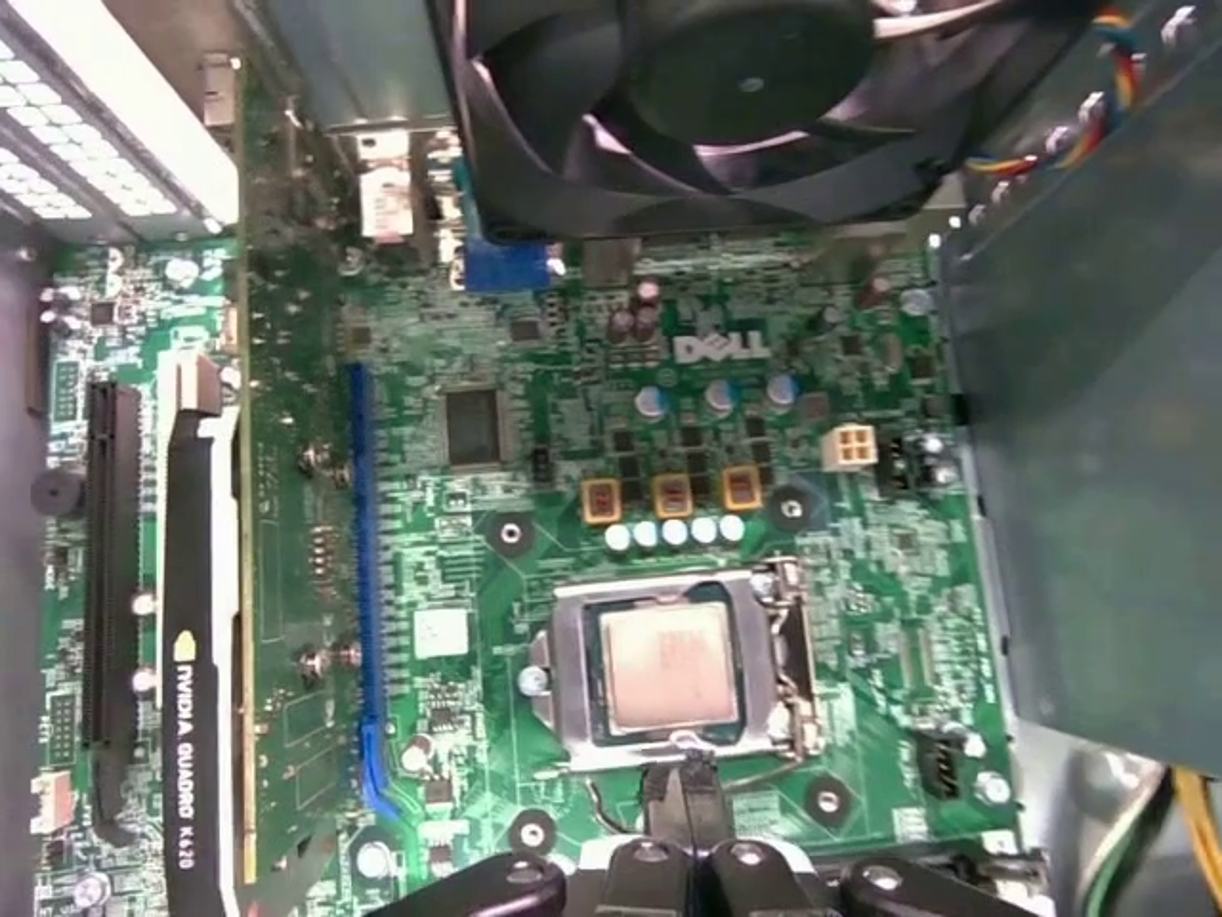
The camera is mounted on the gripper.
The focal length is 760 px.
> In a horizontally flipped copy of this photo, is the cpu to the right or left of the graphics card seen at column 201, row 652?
Left.
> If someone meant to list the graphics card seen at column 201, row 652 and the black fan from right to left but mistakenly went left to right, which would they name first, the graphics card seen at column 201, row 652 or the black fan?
The graphics card.
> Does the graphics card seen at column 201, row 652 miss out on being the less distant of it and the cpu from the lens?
No.
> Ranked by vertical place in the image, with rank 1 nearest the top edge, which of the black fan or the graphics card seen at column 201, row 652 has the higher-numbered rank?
The graphics card.
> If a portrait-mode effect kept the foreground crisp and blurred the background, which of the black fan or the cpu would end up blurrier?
The cpu.
